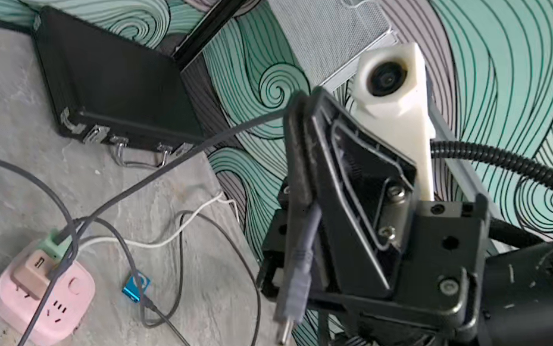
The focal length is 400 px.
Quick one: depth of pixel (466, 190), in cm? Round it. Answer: about 72 centimetres
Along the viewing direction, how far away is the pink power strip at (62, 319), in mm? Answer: about 410 millimetres
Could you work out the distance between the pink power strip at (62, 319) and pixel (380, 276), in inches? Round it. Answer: about 15 inches
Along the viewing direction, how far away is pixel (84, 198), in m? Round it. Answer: about 0.56 metres
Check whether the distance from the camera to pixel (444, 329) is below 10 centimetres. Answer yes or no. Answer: no
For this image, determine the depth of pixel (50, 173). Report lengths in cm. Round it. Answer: about 53 centimetres
